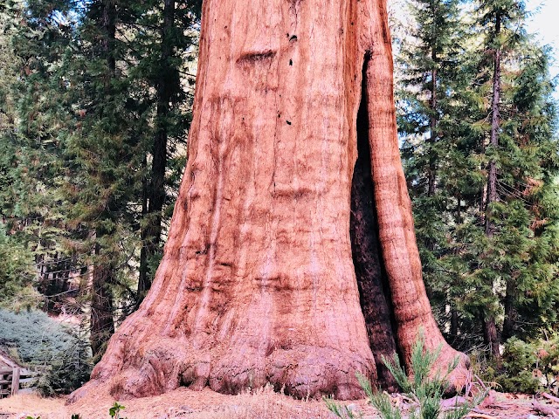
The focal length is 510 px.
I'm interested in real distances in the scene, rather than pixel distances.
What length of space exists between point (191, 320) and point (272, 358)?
1.07 m

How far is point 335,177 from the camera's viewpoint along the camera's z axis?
5.20 metres

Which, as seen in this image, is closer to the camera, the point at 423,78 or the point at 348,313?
the point at 348,313

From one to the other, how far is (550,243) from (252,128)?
12.9 meters

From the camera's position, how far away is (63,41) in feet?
58.2

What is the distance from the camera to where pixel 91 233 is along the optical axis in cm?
1451

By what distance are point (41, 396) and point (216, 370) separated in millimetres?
6048

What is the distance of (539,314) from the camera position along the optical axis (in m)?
14.7

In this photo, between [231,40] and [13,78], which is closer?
[231,40]

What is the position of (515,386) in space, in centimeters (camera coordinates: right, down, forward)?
(379, 284, 820)

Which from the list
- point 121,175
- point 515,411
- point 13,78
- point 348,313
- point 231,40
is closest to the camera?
point 515,411

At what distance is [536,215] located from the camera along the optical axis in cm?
1540

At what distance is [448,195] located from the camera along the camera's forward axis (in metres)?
17.1

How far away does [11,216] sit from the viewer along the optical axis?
73.5 ft

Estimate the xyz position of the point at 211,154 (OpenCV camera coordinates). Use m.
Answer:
(-0.75, -0.62, 5.67)

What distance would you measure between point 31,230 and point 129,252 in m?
10.8

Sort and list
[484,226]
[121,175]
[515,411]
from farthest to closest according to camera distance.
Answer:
[484,226]
[121,175]
[515,411]

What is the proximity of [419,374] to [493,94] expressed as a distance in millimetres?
14006

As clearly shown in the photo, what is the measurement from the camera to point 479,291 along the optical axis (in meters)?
13.8

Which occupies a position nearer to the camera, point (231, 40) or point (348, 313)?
point (348, 313)

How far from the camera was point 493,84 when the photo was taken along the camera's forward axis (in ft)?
49.1

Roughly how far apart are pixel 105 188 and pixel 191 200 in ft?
24.3

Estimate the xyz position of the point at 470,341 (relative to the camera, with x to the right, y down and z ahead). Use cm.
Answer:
(579, 401, 1550)
